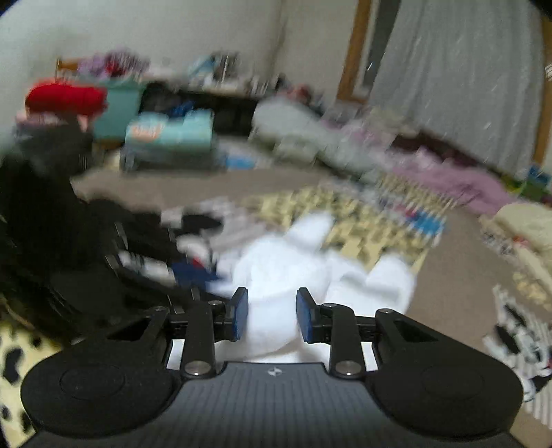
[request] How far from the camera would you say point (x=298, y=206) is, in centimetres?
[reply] ~50 centimetres
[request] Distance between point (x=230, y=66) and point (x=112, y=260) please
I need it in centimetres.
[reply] ~187 centimetres
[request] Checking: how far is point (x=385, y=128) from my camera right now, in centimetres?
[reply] ~126 centimetres
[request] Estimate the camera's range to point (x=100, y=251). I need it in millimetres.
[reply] ~136 millimetres
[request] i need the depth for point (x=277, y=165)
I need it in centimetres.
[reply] ~74 centimetres
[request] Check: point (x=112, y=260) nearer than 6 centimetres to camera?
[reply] No
